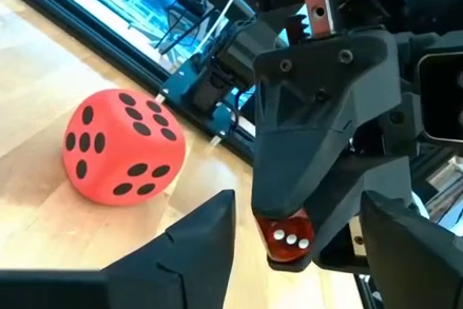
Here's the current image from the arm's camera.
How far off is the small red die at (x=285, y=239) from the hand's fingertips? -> 0.013m away.
